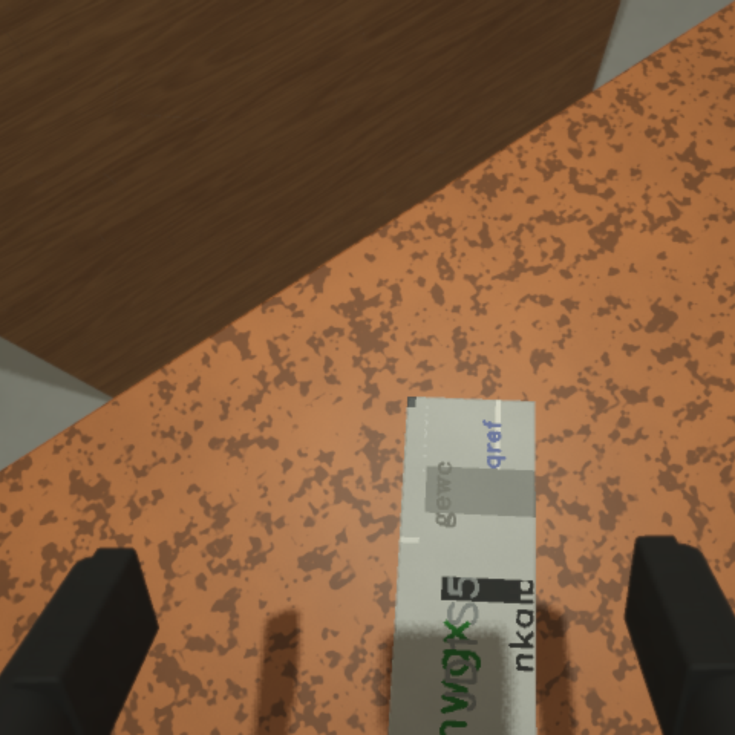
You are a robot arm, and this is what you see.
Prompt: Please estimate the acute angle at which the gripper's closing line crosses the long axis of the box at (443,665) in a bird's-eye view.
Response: Roughly 86 deg

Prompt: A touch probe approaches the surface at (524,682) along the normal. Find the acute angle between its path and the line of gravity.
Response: Roughly 0 deg

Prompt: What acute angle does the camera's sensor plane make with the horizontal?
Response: Roughly 19 deg

